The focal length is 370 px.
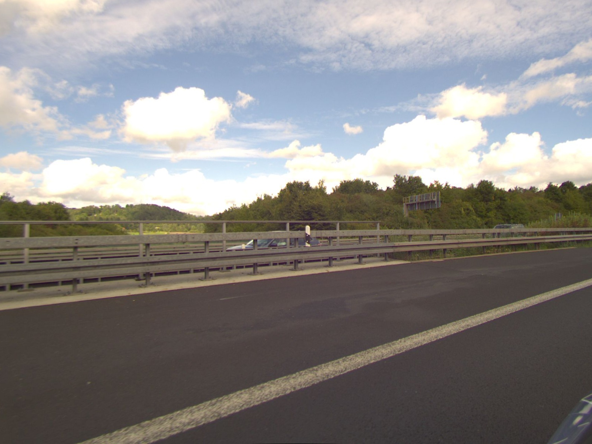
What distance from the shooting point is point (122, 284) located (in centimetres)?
779

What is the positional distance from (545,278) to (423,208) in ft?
230

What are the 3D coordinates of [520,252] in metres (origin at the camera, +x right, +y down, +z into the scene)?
(9.86, 1.30, 16.10)

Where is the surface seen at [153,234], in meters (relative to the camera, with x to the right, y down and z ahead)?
(-2.97, 0.25, 7.69)

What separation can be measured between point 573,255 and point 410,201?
50.2 m

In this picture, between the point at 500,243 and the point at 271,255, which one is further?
the point at 500,243

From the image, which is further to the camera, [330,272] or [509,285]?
[330,272]

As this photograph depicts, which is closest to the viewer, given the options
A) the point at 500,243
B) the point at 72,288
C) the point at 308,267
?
the point at 72,288

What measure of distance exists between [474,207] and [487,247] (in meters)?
68.4

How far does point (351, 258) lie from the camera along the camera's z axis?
13.1 m

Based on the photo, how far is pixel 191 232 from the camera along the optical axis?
8.17 metres

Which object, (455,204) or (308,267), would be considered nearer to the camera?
(308,267)

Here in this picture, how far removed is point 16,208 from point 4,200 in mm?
8089

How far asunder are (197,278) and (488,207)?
274ft

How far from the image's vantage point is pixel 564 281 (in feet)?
29.1

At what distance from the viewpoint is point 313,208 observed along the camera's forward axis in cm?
3266

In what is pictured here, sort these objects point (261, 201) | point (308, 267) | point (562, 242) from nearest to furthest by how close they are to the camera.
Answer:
point (308, 267)
point (562, 242)
point (261, 201)

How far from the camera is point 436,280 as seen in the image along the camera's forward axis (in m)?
8.75

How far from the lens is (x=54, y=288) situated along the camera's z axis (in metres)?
7.31

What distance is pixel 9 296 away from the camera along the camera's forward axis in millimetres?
6580

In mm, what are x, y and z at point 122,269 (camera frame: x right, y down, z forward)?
(-3343, 870, 7096)

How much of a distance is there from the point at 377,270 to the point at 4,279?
8333mm

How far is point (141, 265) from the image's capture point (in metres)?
7.35
